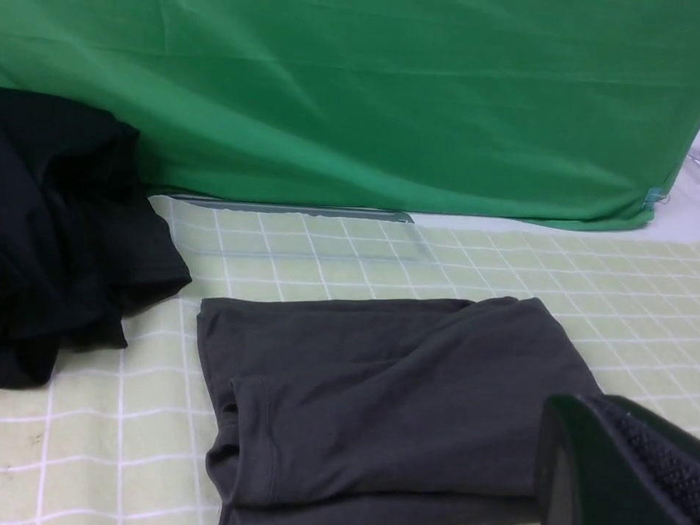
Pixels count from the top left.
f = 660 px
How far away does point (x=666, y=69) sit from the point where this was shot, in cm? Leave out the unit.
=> 79.4
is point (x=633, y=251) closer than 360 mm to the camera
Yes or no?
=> No.
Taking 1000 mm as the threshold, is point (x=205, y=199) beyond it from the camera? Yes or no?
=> No.
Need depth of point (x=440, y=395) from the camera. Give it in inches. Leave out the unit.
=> 19.8
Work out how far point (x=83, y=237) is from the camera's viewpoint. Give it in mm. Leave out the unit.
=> 475
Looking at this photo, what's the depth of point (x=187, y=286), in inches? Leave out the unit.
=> 23.3
